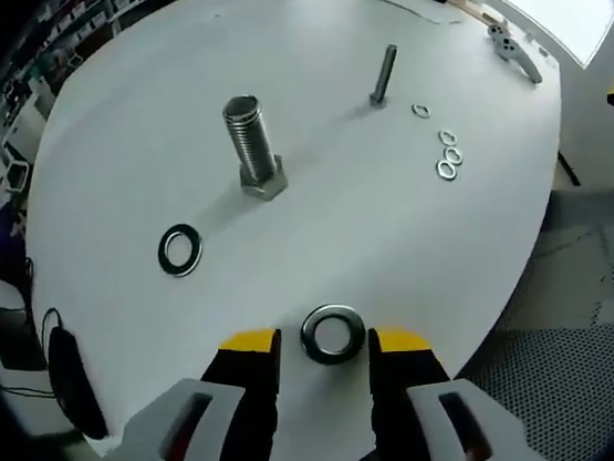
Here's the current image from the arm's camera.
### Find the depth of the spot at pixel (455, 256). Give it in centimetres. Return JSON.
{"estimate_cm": 13.7}

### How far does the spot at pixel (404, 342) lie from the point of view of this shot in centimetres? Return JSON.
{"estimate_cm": 8.2}

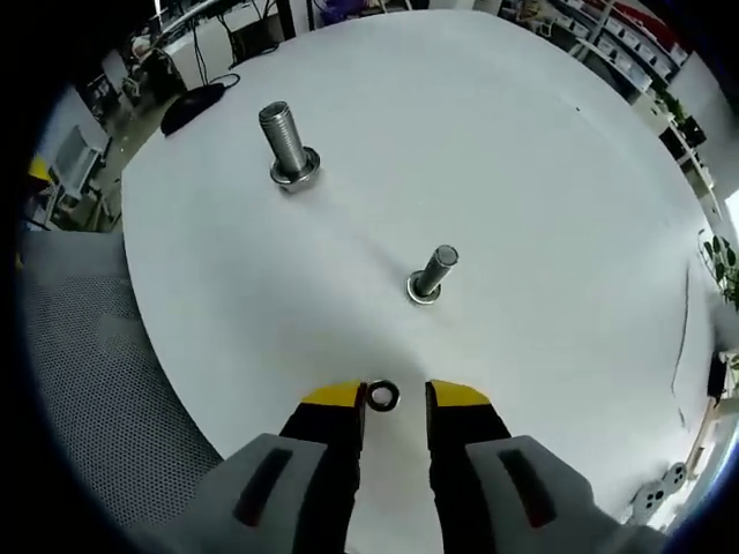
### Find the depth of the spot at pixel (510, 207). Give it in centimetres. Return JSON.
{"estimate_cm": 16.3}

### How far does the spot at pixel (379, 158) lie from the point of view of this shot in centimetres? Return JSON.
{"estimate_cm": 17.1}

